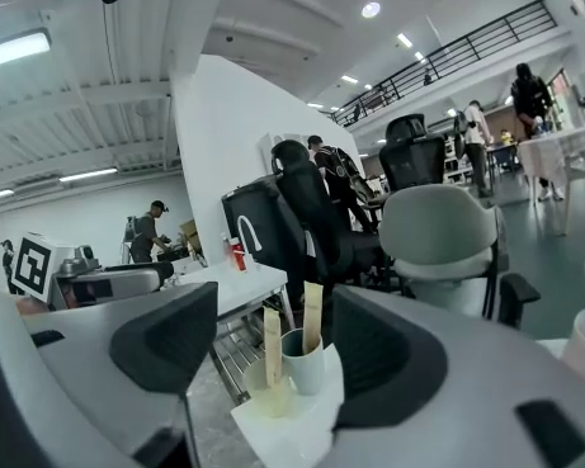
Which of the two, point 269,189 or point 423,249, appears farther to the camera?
point 269,189

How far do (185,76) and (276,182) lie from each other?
4.893 ft

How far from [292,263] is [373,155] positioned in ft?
20.00

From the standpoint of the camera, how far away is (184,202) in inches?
156.83

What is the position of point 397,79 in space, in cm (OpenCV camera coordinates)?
(328.9, -433.0, 417.9)

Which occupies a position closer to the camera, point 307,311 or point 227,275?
point 307,311

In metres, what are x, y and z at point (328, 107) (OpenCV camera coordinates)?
(1.481, -4.750, 6.269)

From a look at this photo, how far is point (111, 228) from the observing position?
3078 millimetres

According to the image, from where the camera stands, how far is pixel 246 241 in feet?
3.57

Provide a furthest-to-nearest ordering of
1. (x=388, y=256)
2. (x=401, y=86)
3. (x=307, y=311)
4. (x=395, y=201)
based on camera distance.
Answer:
(x=401, y=86) → (x=388, y=256) → (x=395, y=201) → (x=307, y=311)

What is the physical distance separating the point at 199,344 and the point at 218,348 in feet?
5.44

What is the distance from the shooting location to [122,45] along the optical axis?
0.76 meters

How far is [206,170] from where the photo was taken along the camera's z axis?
4.981 ft

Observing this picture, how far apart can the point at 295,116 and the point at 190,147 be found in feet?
7.75

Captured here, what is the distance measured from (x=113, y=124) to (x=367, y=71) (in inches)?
267.90

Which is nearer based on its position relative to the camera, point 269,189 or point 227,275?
point 227,275

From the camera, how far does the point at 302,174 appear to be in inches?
34.66

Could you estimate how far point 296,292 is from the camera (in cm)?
143.4

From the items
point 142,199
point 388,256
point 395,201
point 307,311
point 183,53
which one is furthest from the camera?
point 142,199

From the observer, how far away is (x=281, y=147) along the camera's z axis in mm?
936

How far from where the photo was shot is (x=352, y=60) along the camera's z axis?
13.707 ft

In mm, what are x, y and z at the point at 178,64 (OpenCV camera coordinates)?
(-1040, -1534, 1132)

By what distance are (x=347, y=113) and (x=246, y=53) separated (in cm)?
383.9
